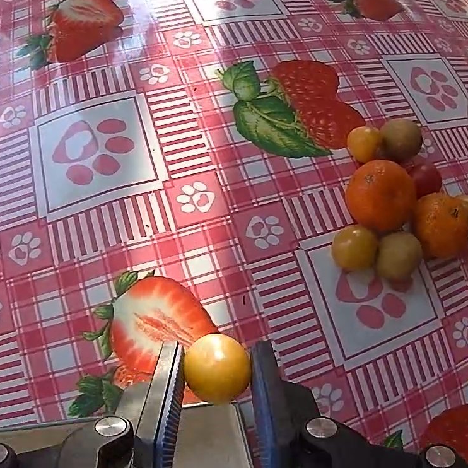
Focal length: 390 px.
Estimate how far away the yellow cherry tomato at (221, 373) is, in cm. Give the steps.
True span ≈ 2.1 cm
Edge pixels: (197, 340), (237, 396)
Span in pixels = sqrt((237 - 197)^2 + (396 - 340)^2) = 69 px
Distance from the camera = focal length * true span / span in pixels = 390 * 2.1 / 69 = 11.9 cm
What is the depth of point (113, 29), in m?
0.24
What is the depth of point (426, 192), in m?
0.20
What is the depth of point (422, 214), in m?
0.19
